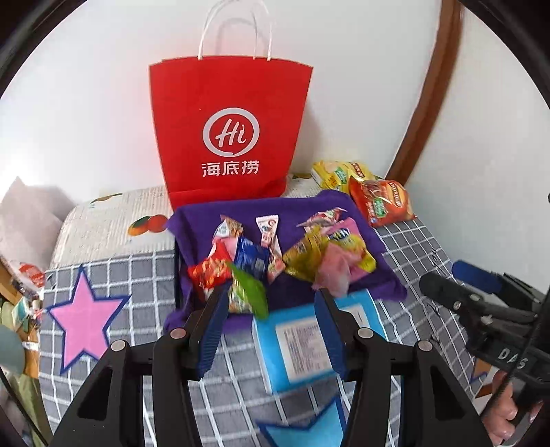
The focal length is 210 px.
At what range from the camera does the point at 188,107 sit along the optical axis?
226 mm

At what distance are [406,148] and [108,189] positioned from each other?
85.8cm

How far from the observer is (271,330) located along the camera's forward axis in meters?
0.207

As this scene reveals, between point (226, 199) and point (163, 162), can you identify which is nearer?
point (163, 162)

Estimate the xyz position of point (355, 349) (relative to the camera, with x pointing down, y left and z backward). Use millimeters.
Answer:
(43, -33, -70)

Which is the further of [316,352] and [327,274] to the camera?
[327,274]

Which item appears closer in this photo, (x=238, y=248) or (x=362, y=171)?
(x=238, y=248)

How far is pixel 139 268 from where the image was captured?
0.280 meters

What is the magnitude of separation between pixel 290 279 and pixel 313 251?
0.066m

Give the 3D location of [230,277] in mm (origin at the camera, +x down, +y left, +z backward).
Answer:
(50, 52, -263)

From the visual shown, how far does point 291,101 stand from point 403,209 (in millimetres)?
353

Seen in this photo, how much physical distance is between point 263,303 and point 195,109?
259 mm

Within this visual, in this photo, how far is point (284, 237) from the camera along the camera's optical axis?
0.364 metres

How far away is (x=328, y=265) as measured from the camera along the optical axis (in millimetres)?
280

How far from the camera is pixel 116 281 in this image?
25.9 centimetres

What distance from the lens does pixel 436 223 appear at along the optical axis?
20.94 inches

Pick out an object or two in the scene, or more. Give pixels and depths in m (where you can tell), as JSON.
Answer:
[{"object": "pink star", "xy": [82, 316]}, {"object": "grey checked cover", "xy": [137, 275], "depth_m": 0.273}, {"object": "light blue box", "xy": [299, 347], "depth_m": 0.199}, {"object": "purple cloth", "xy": [206, 220], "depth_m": 0.342}, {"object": "red paper bag", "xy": [230, 130], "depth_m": 0.275}]

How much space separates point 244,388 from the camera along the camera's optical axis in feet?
0.681
